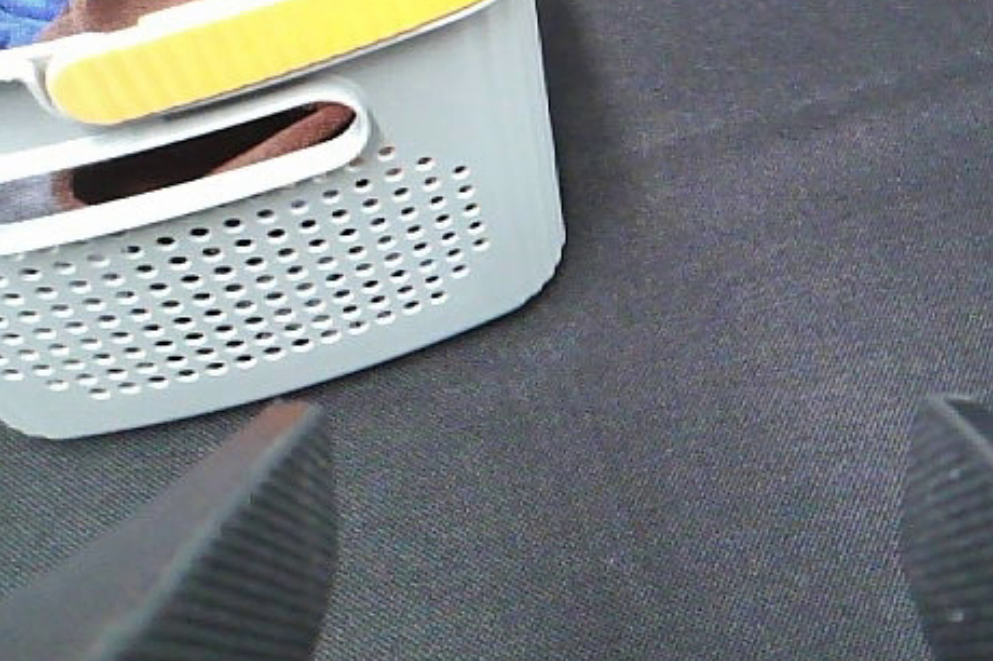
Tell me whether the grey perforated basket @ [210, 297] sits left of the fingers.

Yes.

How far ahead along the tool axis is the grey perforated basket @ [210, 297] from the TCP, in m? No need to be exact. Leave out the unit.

0.22

